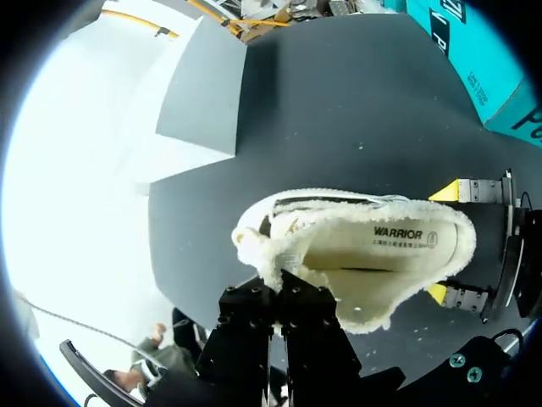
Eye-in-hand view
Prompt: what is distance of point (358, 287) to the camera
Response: 4.9 inches from the camera.

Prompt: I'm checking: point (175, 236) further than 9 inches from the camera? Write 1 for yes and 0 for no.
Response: 1

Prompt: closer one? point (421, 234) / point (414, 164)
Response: Point (421, 234) is closer to the camera.

